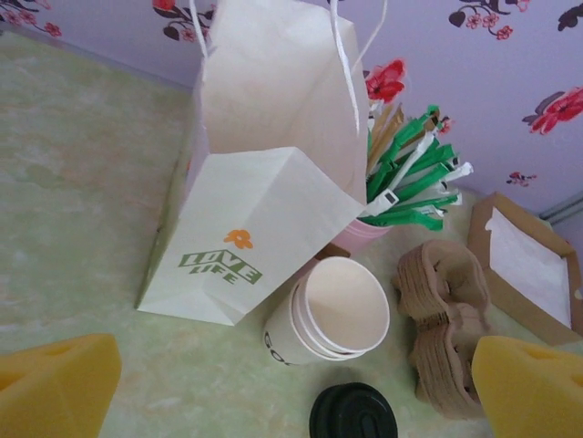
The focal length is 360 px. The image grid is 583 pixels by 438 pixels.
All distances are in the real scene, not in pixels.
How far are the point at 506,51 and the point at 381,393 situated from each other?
1.706ft

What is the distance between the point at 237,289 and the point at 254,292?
19 millimetres

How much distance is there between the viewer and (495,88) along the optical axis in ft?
1.936

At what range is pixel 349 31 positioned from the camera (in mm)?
319

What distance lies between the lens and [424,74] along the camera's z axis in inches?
22.42

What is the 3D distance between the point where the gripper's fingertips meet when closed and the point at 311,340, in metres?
0.228

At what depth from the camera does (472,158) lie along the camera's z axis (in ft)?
2.382

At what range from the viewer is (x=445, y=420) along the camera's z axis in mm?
465

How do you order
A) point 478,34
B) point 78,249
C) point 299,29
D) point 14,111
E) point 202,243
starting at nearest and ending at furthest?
point 202,243
point 299,29
point 78,249
point 14,111
point 478,34

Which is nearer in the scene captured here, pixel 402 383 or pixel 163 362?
pixel 163 362

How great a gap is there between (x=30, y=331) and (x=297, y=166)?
11.89 inches

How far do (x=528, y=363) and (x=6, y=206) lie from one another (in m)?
0.460

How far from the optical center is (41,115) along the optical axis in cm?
43.9

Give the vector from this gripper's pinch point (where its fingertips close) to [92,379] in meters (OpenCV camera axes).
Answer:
(-0.048, 0.008, -0.012)

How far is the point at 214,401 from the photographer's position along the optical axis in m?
0.363

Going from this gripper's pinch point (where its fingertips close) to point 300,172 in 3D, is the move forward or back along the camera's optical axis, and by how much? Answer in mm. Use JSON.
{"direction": "forward", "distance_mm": 119}

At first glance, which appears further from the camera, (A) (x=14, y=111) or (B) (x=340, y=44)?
(A) (x=14, y=111)

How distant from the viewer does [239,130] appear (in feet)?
1.405

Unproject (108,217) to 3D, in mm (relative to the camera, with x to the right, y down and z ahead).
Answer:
(-211, -1, 412)

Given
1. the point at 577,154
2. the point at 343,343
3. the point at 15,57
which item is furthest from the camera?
the point at 577,154

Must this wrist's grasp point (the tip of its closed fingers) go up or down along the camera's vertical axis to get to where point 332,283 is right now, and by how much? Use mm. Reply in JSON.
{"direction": "down", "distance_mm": 36}

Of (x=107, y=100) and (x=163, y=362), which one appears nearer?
(x=163, y=362)

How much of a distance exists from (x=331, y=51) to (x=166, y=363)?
1.139 feet

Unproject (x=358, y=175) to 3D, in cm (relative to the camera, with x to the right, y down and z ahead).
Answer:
(4.2, -2.7, 22.8)

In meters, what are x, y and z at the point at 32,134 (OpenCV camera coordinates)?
(-0.308, -0.100, 0.422)

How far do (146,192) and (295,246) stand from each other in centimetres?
26.8

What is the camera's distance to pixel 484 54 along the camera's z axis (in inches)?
21.29
